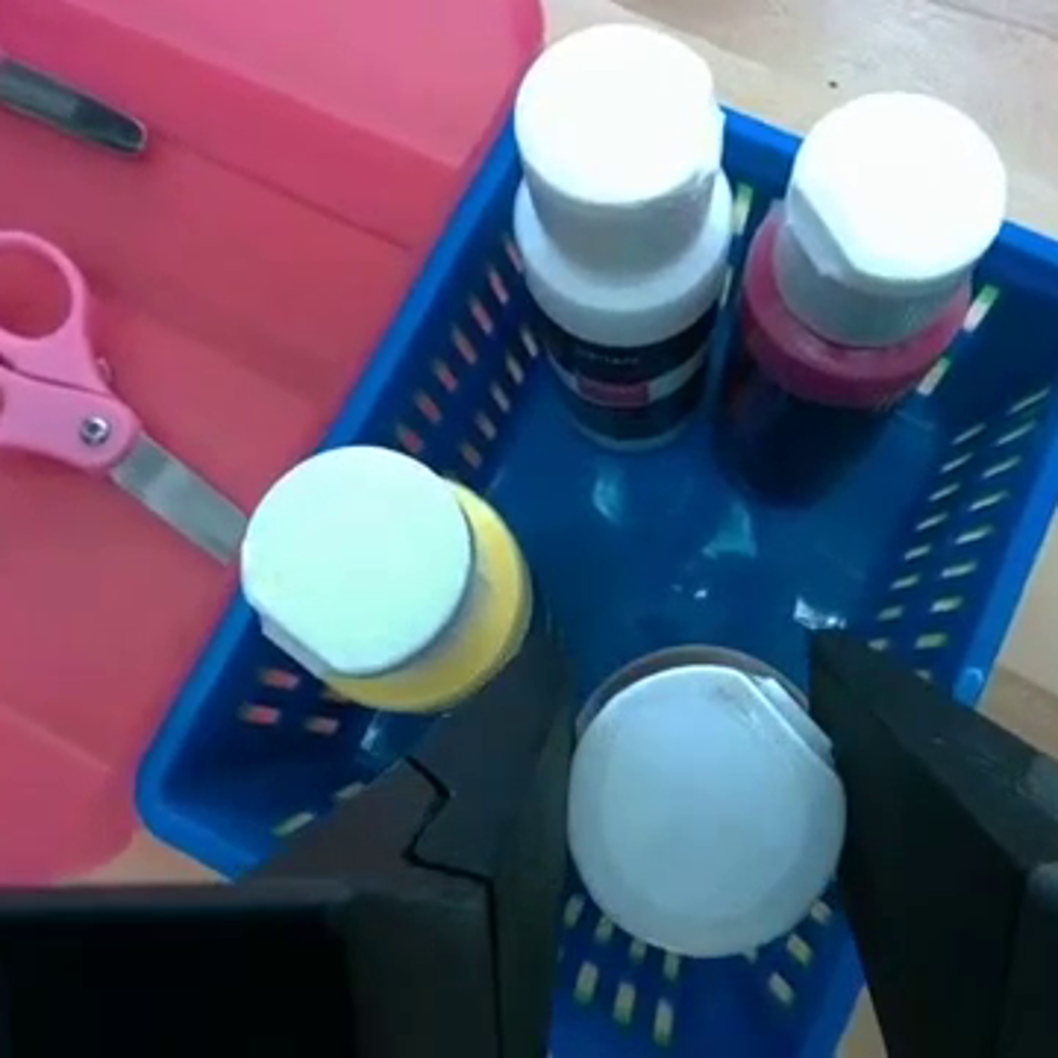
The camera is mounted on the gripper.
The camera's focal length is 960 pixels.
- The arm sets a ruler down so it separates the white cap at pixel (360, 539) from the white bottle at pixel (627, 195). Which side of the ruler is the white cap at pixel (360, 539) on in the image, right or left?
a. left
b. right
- a
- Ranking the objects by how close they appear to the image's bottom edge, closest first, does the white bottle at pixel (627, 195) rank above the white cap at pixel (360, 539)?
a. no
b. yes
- a
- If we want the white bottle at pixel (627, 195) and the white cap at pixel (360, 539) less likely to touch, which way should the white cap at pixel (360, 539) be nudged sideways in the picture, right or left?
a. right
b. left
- b
